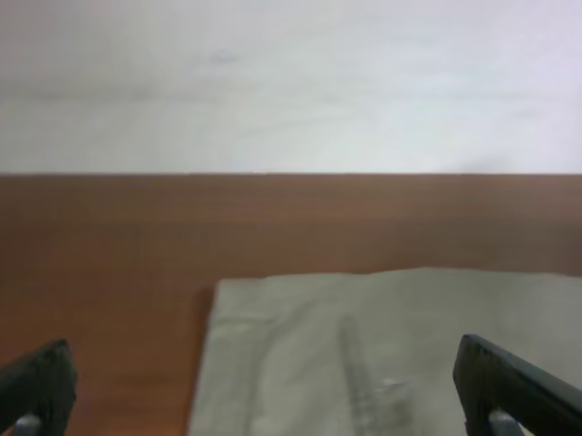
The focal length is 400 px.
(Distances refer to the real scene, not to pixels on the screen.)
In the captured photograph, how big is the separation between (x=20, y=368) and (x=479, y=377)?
95 millimetres

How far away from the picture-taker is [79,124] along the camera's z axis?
0.574 meters

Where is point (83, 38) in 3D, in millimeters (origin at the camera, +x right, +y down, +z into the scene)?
(-284, -246, 519)

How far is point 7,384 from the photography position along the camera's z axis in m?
0.069

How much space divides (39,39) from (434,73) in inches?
21.87

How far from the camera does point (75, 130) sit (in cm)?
57.7

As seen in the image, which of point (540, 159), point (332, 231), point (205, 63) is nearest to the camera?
point (332, 231)

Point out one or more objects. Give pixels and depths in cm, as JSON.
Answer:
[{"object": "white wall", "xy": [267, 84], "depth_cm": 56.9}, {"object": "shorts", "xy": [426, 351], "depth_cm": 33.0}]

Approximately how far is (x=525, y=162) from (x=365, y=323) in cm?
48.0

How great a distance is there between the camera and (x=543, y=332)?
355 mm

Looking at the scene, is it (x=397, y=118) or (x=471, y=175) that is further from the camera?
(x=471, y=175)

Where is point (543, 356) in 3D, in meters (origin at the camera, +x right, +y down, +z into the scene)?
(0.207, 0.114, 0.332)

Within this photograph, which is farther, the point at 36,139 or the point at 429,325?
the point at 36,139

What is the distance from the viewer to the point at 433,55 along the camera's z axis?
22.34 inches

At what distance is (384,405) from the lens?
284mm

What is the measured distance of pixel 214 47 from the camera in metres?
0.539

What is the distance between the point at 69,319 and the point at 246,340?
0.533 feet

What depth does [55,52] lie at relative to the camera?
1.719 ft
